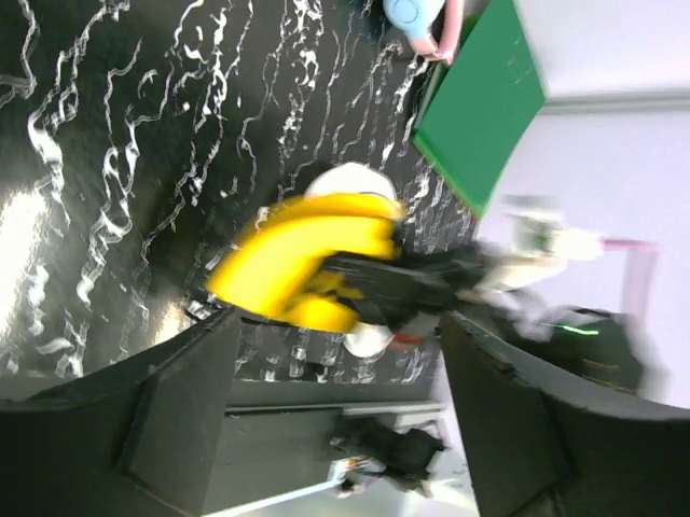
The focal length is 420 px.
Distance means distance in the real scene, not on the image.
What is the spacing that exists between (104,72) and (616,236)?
2.904ft

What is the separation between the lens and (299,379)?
22.74 inches

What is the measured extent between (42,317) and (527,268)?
14.90 inches

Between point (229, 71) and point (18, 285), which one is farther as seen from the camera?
point (229, 71)

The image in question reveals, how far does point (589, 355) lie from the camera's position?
0.933 feet

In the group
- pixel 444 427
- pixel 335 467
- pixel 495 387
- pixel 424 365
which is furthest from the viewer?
pixel 444 427

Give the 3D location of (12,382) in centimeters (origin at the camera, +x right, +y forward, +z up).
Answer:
(-26.1, 32.4, -9.4)

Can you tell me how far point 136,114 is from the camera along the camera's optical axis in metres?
0.355

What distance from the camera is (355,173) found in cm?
52.1

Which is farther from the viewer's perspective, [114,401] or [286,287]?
[286,287]

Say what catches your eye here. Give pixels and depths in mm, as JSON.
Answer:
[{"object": "bra", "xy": [297, 264], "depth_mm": 335}]

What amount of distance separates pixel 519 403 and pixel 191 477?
0.077m

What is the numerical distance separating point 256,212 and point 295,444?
33.8cm

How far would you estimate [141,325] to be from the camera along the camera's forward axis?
39.4 cm

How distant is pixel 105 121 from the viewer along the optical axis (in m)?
0.337

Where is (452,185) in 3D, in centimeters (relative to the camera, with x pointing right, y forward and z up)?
(19.9, 79.2, 14.5)

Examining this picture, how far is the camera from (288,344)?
0.548 meters

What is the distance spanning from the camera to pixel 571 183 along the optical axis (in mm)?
896
